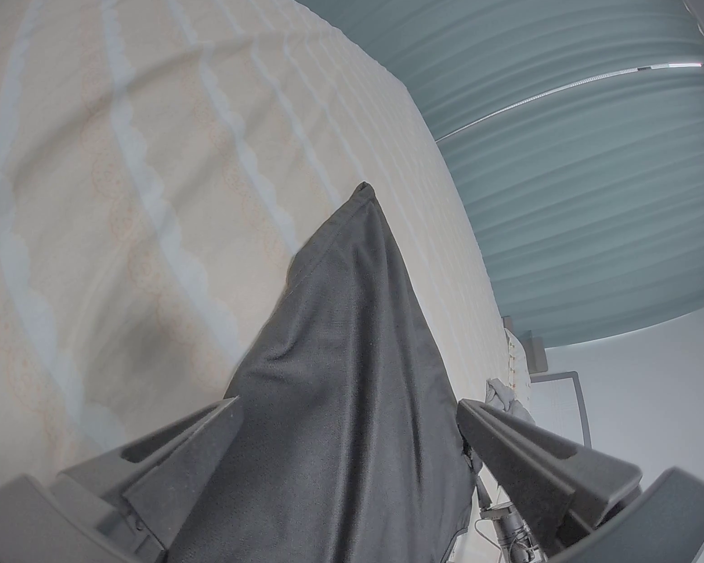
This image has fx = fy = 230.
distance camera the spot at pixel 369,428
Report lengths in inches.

6.4

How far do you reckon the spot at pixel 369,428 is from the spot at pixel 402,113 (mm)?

784

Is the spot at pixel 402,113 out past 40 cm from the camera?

yes

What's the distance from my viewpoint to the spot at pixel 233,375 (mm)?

106

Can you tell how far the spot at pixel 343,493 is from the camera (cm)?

12.9

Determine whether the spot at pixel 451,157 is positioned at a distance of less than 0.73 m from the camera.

no

